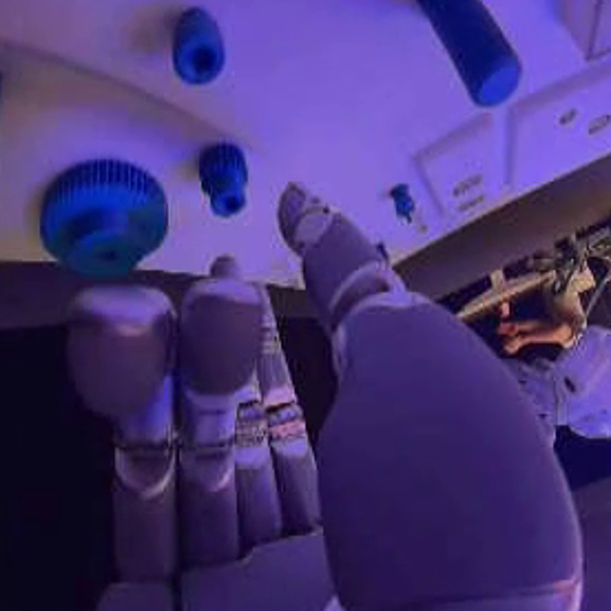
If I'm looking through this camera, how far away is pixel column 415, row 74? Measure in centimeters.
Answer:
roughly 11 cm
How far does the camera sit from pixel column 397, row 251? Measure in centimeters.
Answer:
roughly 31 cm
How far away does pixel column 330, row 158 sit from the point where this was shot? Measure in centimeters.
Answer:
roughly 15 cm
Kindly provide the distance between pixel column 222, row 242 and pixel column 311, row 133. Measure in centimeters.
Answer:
roughly 9 cm
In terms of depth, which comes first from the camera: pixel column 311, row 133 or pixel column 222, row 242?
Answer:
pixel column 311, row 133
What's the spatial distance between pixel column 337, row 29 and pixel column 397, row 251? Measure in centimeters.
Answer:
roughly 25 cm
